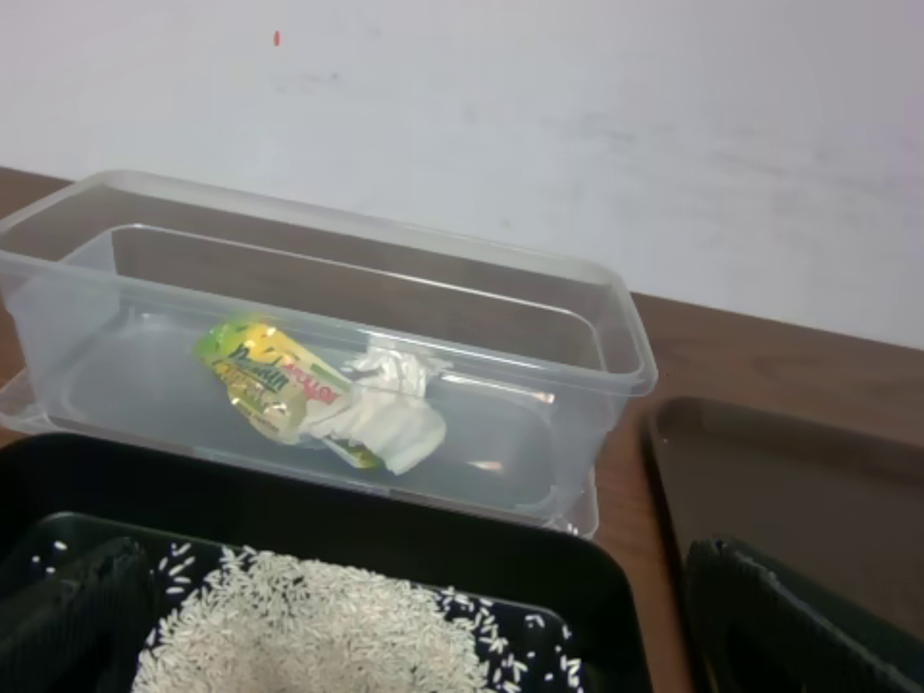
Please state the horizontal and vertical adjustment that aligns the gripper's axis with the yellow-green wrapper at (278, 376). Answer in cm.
left: 6.5, then down: 7.1
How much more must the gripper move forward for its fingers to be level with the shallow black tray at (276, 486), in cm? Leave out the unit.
14.8
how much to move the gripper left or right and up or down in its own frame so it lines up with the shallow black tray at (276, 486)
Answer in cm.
left: 6.1, then down: 10.3
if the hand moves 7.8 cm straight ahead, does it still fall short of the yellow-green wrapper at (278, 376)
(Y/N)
Y.
